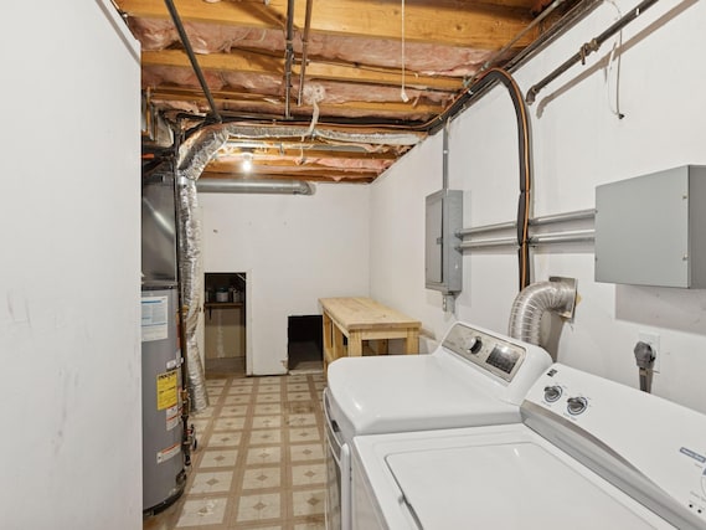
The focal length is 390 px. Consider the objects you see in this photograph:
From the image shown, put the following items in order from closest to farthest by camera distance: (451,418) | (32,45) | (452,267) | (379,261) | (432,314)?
(32,45), (451,418), (452,267), (432,314), (379,261)

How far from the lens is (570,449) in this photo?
1.08 metres

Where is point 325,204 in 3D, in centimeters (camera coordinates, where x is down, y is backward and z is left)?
(-74, -474, 33)

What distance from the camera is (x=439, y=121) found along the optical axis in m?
2.50

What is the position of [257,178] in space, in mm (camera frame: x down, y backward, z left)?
(-1023, -4561, 1124)

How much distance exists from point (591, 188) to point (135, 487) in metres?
2.04

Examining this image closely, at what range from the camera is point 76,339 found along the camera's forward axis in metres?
1.08

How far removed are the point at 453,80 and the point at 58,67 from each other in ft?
6.04

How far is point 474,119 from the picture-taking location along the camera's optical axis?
2153 mm

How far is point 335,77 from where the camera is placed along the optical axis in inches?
81.8

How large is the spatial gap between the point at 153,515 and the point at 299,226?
3.18 meters

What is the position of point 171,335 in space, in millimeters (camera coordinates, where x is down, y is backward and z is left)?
(404, -2213, 1035)

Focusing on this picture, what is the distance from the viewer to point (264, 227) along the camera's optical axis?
15.1ft

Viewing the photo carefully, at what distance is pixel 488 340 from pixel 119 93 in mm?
1651

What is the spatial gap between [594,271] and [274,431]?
2.71 meters

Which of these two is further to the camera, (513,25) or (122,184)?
(513,25)

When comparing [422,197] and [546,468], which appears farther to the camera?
[422,197]

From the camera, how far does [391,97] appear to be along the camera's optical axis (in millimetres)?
2381

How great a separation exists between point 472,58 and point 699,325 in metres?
1.52

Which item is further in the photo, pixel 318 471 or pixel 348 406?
pixel 318 471

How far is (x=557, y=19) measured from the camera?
1597 millimetres

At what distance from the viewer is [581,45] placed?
140cm

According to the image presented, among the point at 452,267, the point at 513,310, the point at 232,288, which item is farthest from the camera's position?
the point at 232,288
